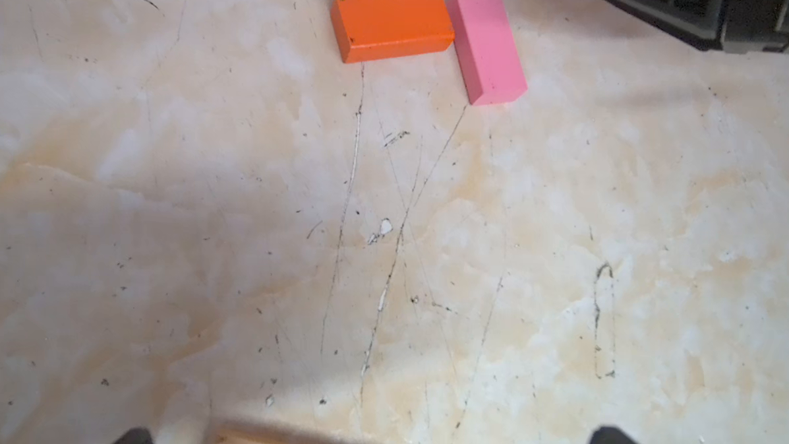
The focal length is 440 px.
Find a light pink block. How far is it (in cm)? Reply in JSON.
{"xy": [478, 16], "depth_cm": 24.5}
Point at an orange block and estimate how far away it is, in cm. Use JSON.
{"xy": [386, 24], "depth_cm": 22.7}
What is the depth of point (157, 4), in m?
0.211
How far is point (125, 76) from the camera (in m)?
0.200
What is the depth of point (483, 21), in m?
0.245
